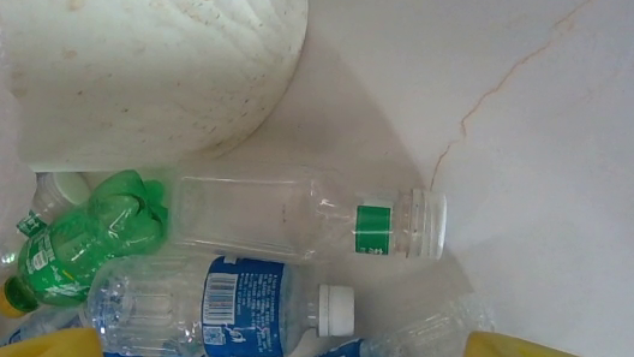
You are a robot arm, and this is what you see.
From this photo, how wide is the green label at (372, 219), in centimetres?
roughly 1.8 cm
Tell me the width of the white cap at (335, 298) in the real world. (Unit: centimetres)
roughly 2.0 cm
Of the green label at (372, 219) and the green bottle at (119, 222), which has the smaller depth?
I'd say the green label.
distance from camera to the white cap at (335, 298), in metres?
About 0.273 m from the camera.
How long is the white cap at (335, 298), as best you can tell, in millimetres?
Approximately 29 mm.
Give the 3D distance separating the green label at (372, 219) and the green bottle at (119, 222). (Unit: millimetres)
That's roughly 165 mm.
